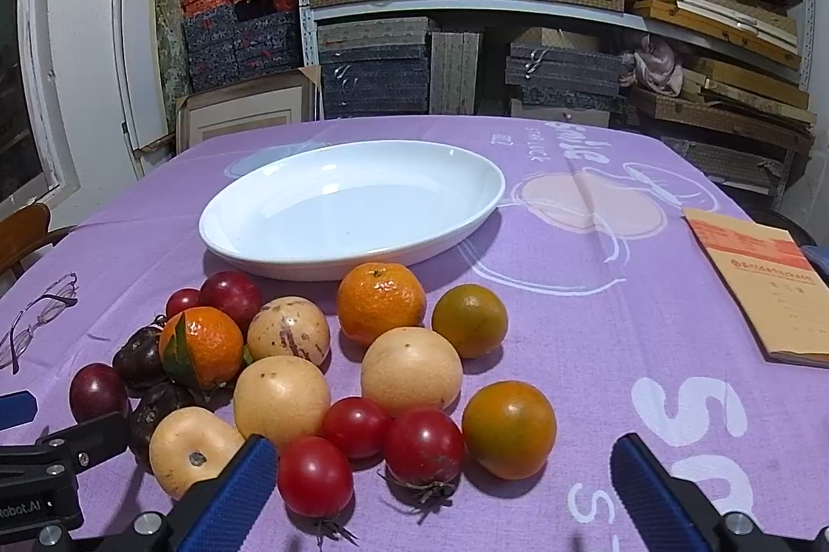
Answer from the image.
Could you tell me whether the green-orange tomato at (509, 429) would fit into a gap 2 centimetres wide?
No
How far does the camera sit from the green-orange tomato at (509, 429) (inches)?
That's 6 inches.
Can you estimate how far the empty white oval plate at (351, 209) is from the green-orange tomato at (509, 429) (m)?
Best guess: 0.27 metres.
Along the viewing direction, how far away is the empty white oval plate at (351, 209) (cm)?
About 34 centimetres.
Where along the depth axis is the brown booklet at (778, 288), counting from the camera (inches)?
About 10 inches from the camera.
